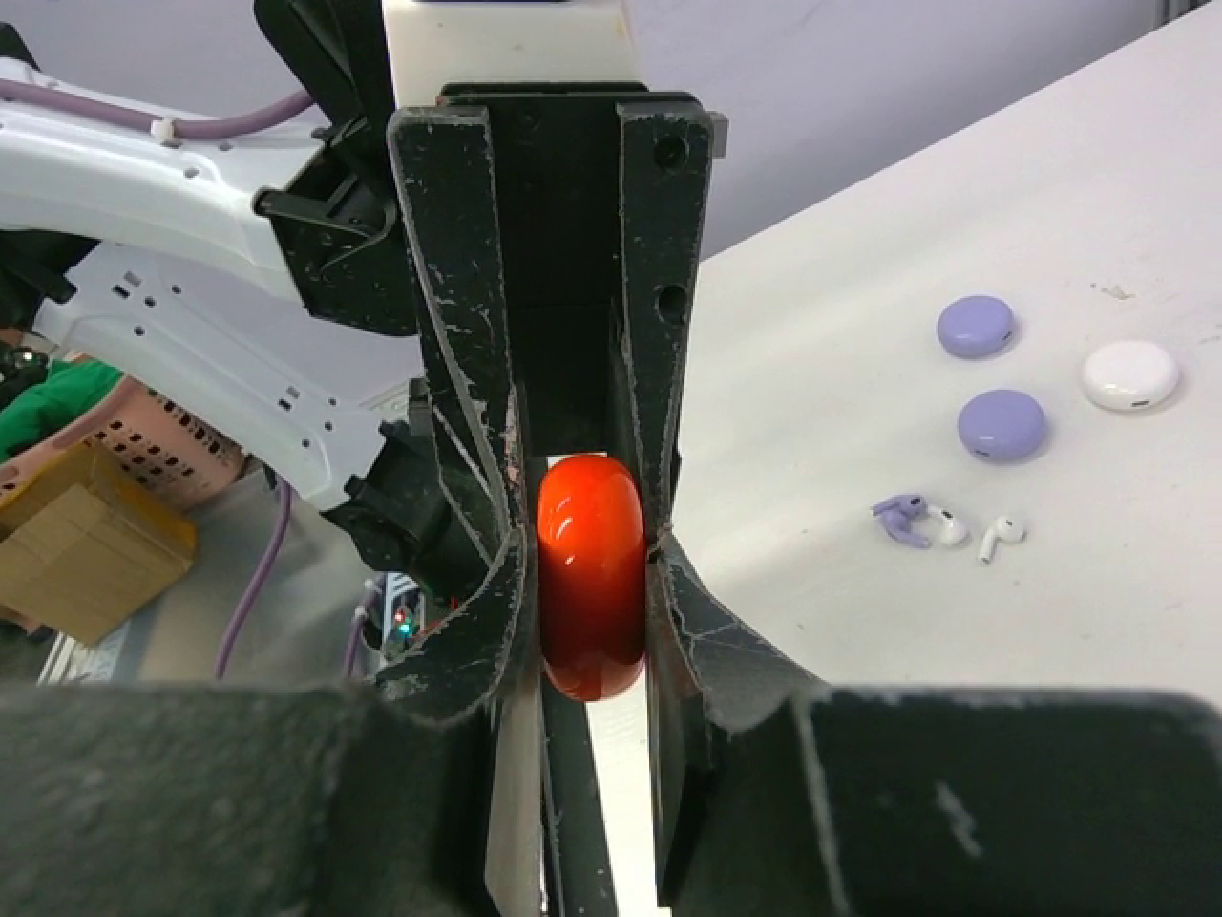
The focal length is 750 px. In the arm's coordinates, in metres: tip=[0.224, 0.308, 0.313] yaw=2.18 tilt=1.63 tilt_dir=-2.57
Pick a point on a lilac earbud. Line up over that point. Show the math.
Lilac earbud: at (905, 507)
Going straight down, the gripper lands at: (867, 892)
Error right in the image: about 0.074 m
Error up in the image: about 0.201 m
Image right, in the arm's axes = (cos(yaw), sin(yaw)) = (cos(2.18), sin(2.18)) = (-0.572, 0.820)
Image up, in the arm's axes = (-sin(yaw), cos(yaw)) = (-0.820, -0.572)
Move = error right * image right + error up * image up = 0.074 * (-0.572, 0.820) + 0.201 * (-0.820, -0.572) = (-0.207, -0.054) m
Goal = tip + move = (0.224, 0.308) + (-0.207, -0.054) = (0.017, 0.254) m
Distance to move = sqrt((-0.207)^2 + (-0.054)^2) = 0.214 m
Lined up before the move (within 0.02 m)? 0.214 >= 0.02, so no
